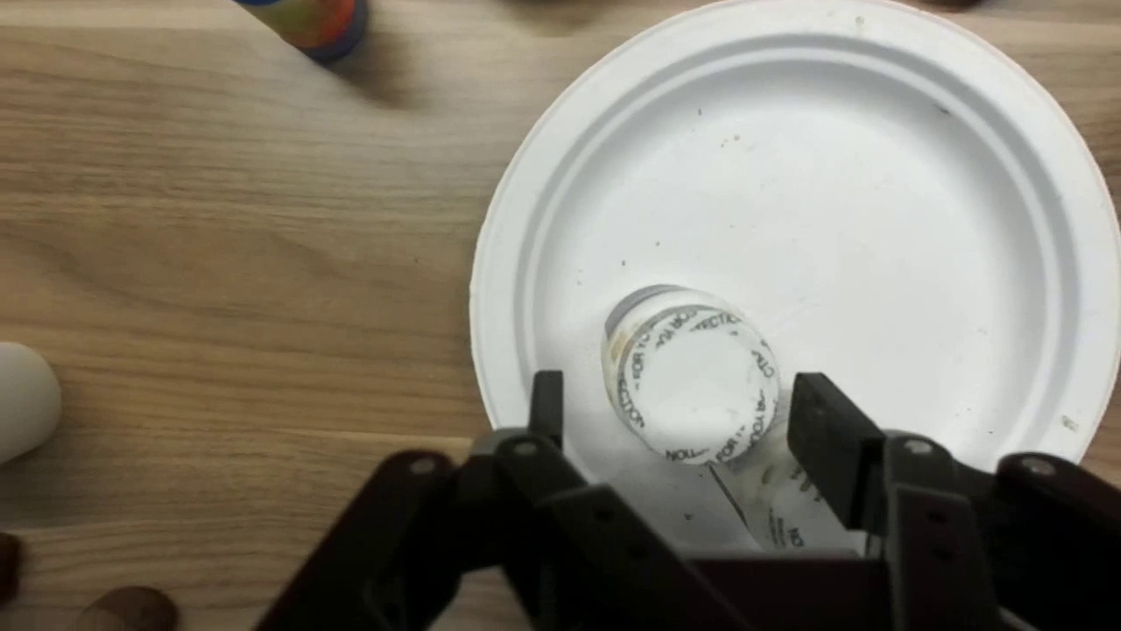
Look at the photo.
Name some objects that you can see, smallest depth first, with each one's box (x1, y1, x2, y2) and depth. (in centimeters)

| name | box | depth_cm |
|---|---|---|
| white cylindrical object | [602, 285, 779, 465] | 15.5 |
| white cylindrical object | [732, 428, 861, 550] | 16.2 |
| white paper plate | [470, 0, 1121, 549] | 23.4 |
| white cylindrical object | [0, 343, 61, 463] | 24.4 |

